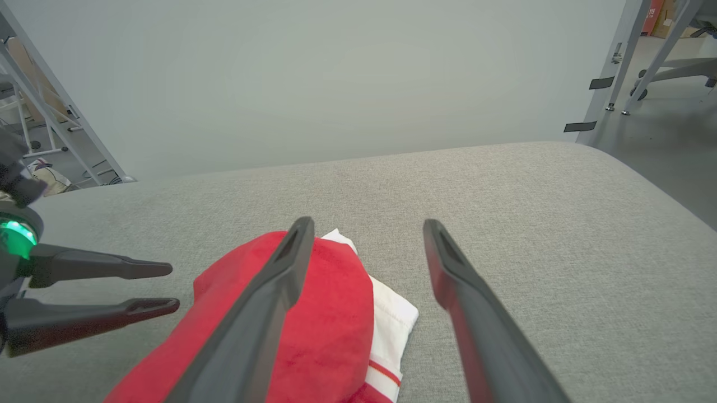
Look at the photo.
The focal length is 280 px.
the point at (243, 79) z distance from camera:
57.3 cm.
depth of the pale wall @ (336, 84):
56.8 cm.
camera-to-point at (461, 223) distance:
28.8 cm.
relative depth the point at (108, 23) wrt the garment @ (330, 313):
34.9 cm.
straight-line distance the garment @ (330, 313) to the pale wall @ (336, 84):
50.8 cm.
the point at (461, 223) ↔ the point at (134, 266) distance:
29.2 cm.
straight-line distance the point at (134, 108) to the point at (108, 23):
18.2 cm.
